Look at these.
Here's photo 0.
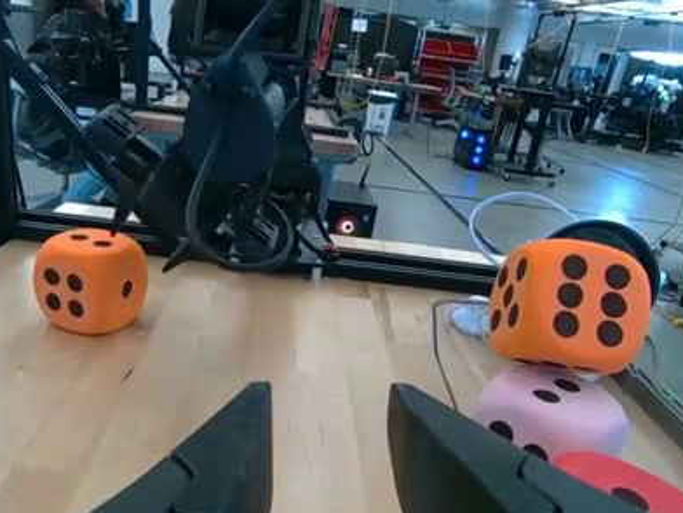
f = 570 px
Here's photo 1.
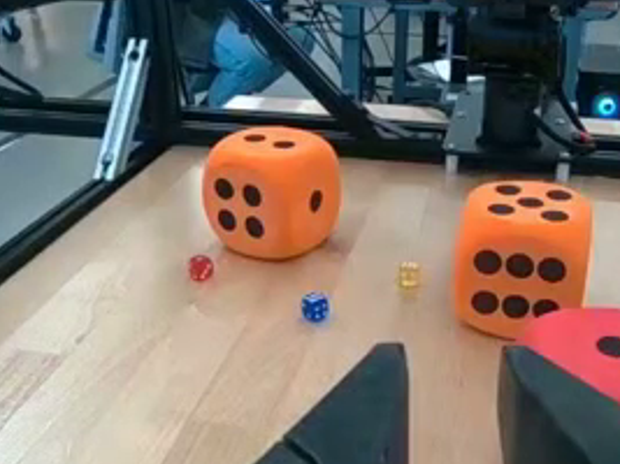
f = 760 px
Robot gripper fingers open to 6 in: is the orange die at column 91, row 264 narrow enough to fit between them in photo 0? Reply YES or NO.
YES.
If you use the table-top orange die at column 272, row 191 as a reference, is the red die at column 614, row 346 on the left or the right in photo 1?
Right.
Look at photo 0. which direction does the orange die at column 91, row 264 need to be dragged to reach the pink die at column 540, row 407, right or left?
Right.
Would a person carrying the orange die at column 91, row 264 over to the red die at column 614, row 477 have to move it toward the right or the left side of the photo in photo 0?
Right.
